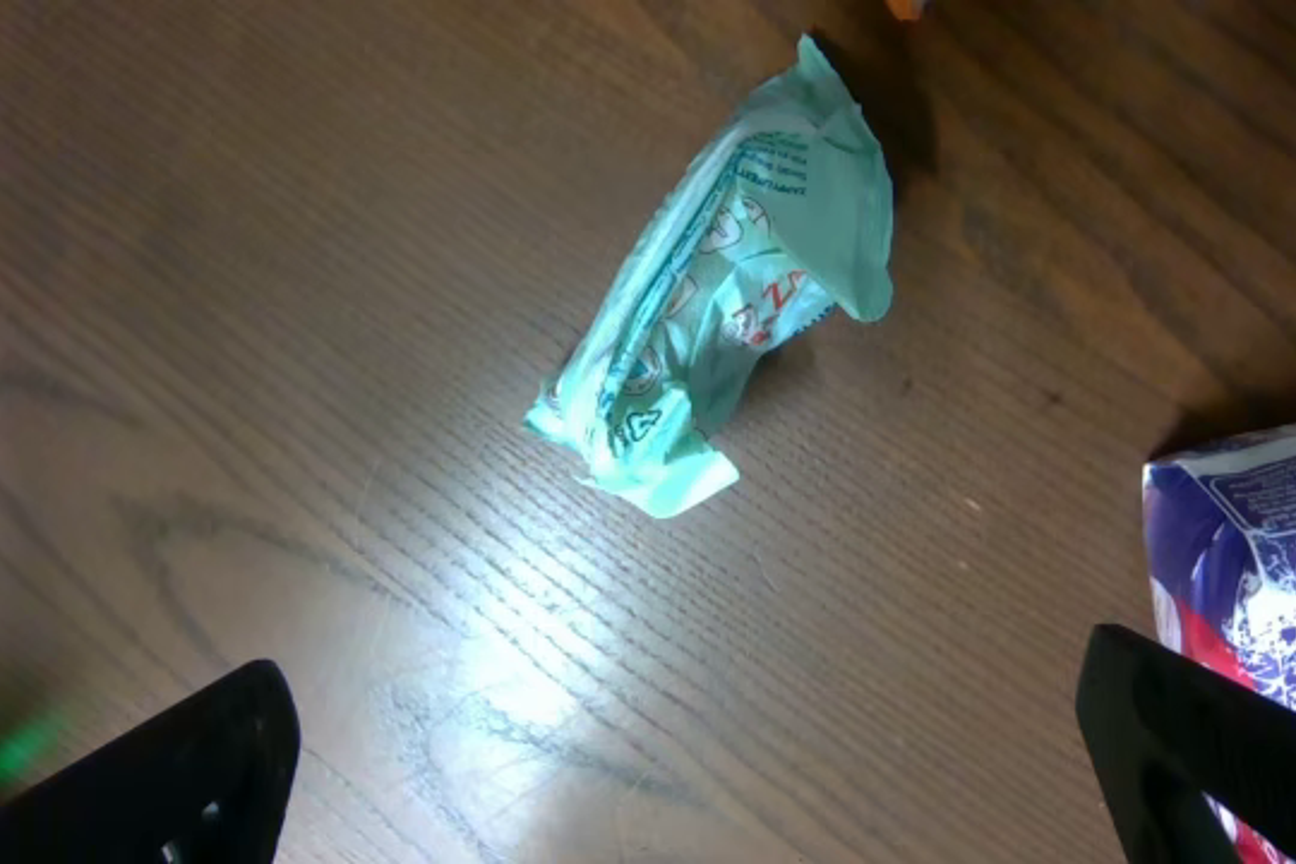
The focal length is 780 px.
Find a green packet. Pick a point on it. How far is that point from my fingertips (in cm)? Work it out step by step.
Where the fingertips would meet: at (663, 714), depth ~ 9.5 cm
Green packet: at (702, 313), depth ~ 18.5 cm
Forward = object depth - fingertip depth = 18.5 - 9.5 = 9.0 cm
Right of the fingertips ~ 0.9 cm
Down from the fingertips ~ -6.2 cm
Total distance = sqrt(forward**2 + right**2 + down**2) = sqrt(9.0**2 + 0.9**2 + (-6.2)**2) = 11.0 cm
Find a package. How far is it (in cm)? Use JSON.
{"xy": [1292, 514], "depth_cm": 16.0}
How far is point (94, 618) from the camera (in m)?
0.28
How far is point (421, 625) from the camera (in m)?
0.26
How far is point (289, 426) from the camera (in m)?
0.25
